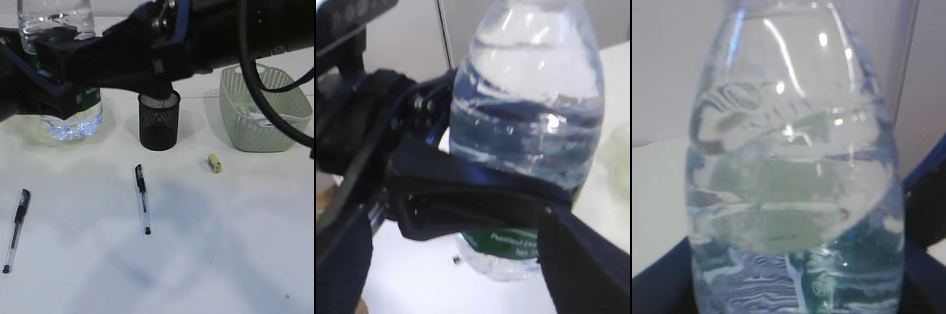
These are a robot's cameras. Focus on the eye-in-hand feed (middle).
Which would the camera see as farther away: point 515,203 or point 593,193?

Point 593,193.

What's the straight distance from point 431,267 over to point 614,117?

Around 458 mm.

Say whether point 384,232 is located less than 300 mm from the camera that shot this.

No.

What's the distance from my viewpoint to point 614,117?

Around 656 mm.

